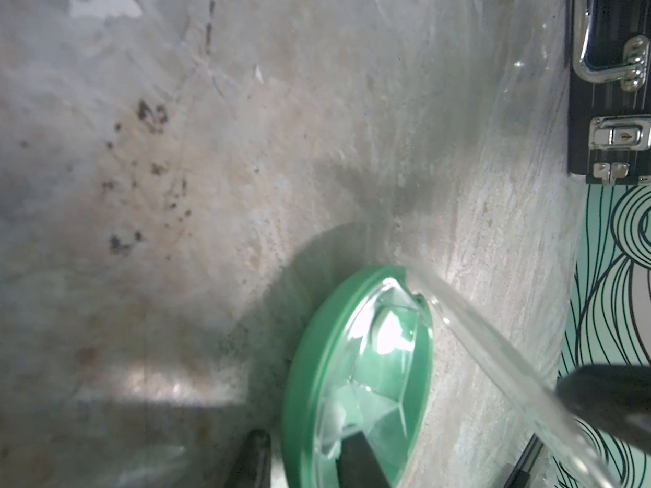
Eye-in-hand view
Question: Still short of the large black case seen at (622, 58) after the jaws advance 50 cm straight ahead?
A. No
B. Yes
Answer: A

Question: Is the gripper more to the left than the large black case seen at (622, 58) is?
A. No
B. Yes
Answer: B

